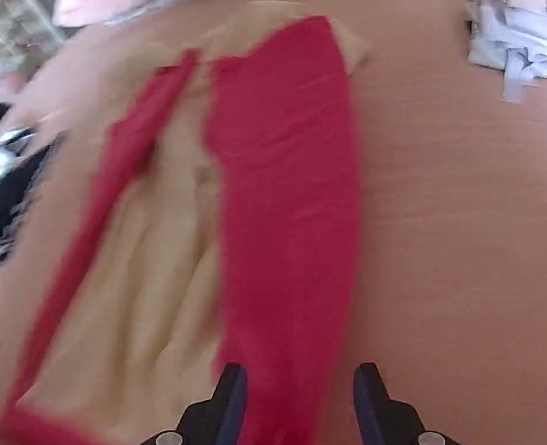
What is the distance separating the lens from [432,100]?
0.269m

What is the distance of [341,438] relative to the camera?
159mm

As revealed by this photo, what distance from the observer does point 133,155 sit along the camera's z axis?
29.7 cm

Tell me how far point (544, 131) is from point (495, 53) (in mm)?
120

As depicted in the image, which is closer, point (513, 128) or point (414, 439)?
point (414, 439)

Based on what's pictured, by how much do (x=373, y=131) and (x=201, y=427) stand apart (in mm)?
249

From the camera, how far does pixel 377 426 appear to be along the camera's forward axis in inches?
2.94

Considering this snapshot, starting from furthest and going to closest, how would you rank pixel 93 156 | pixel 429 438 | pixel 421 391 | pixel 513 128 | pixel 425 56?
pixel 93 156, pixel 425 56, pixel 513 128, pixel 421 391, pixel 429 438

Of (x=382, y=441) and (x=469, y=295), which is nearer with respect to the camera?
(x=382, y=441)

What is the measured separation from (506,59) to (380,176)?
19.8cm

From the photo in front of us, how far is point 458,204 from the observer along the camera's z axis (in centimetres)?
21.0

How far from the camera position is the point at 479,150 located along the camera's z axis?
22.5 centimetres

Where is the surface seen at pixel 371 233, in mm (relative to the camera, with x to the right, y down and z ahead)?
(62, 6, 222)

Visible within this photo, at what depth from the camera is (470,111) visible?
0.248 metres

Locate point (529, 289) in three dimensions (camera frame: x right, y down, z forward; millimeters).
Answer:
(143, 33, 161)

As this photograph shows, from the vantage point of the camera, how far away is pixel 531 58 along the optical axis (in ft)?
0.843

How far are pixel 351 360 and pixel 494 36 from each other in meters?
0.330

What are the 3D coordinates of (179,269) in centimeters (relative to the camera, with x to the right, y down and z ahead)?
(-6.1, 2.9, 22.7)

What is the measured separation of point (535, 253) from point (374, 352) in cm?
11.5

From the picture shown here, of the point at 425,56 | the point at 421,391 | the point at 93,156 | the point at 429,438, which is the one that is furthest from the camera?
the point at 93,156

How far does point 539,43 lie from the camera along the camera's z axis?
248 mm

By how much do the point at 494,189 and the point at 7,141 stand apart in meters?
0.930

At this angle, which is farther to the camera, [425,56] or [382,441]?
[425,56]
